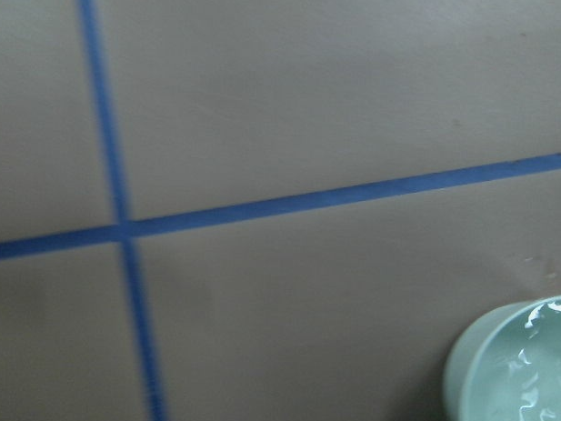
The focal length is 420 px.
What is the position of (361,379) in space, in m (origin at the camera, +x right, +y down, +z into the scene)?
(0.047, 0.098, 0.245)

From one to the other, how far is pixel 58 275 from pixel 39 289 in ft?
0.043

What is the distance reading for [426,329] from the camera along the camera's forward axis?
24.9 centimetres

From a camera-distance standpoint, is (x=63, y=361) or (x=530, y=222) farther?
(x=530, y=222)

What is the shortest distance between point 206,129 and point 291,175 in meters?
0.056

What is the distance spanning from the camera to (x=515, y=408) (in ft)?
0.811

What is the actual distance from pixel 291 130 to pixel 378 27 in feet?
0.272

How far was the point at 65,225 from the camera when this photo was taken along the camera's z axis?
240 mm

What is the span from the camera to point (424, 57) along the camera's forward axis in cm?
25.8

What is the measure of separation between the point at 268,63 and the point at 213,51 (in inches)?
1.31

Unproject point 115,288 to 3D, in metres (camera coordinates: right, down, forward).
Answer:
(-0.093, 0.044, 0.239)

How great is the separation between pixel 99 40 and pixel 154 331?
0.171 metres

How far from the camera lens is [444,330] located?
0.250 m

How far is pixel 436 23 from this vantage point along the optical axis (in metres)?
0.259

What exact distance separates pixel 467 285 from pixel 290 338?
11.0 cm

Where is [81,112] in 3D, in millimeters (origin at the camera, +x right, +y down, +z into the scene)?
(-115, -57, 243)

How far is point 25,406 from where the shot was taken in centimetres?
23.3

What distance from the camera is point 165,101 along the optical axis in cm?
24.6

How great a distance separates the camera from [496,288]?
253 mm
